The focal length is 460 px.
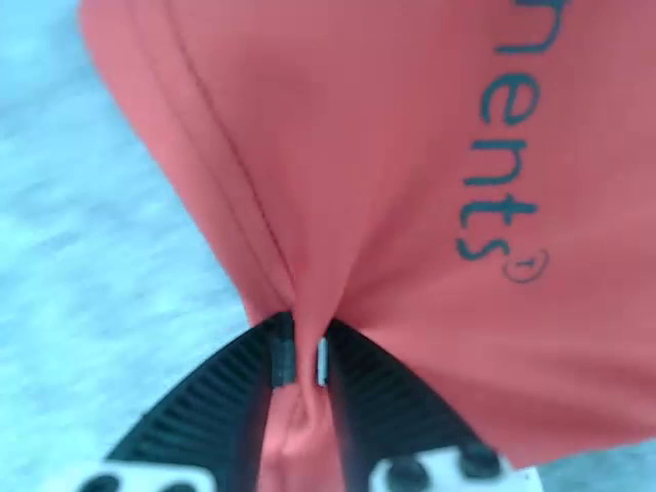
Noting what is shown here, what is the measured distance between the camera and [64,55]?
0.118m

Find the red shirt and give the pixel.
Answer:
(391,174)

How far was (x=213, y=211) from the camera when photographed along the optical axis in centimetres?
13.1

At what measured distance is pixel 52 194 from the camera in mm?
137

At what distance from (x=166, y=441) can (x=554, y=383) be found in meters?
0.134

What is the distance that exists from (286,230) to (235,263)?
1.9cm

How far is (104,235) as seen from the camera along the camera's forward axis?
145 mm

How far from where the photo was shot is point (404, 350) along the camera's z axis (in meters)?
0.152

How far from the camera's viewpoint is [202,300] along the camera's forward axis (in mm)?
162

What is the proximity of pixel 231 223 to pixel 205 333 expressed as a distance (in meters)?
0.056

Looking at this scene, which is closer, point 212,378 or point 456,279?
point 212,378

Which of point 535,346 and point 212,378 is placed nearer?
point 212,378

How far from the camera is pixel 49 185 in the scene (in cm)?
13.6

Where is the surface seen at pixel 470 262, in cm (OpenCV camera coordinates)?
(4.5, 0.7, 13.9)

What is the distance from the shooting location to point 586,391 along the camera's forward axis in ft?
0.529

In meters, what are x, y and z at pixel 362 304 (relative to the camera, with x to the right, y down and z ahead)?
(0.013, 0.020, 0.144)
